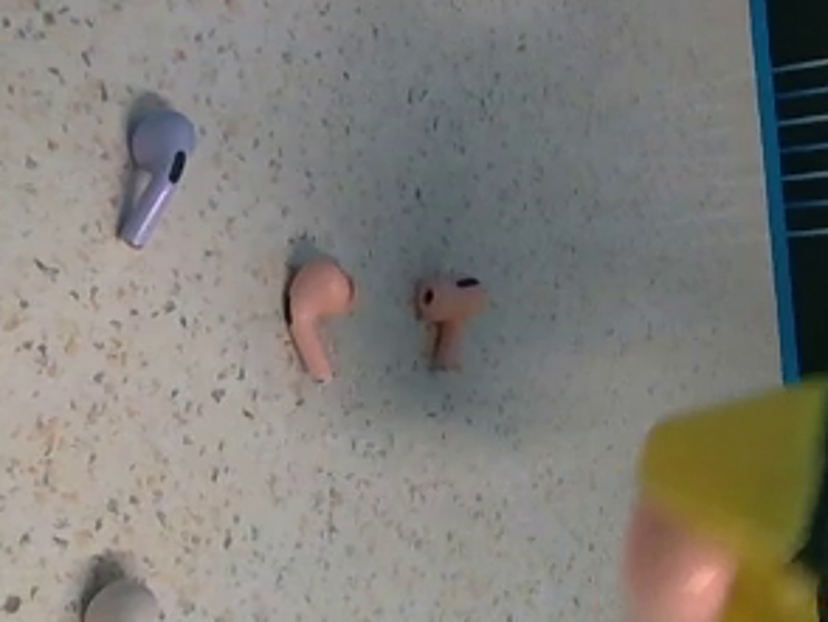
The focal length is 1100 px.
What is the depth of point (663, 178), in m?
0.520
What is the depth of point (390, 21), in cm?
34.9
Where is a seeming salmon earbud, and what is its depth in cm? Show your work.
Pixel: (325, 291)
Edge pixels: (301, 357), (333, 261)
Size in pixels = √((333 - 301)² + (357 - 261)²) = 101 px
Physical size ≈ 2.7 cm
Depth = focal length · physical size / size in pixels = 1100 · 2.7 / 101 = 29.4 cm
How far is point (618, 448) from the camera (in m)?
0.441
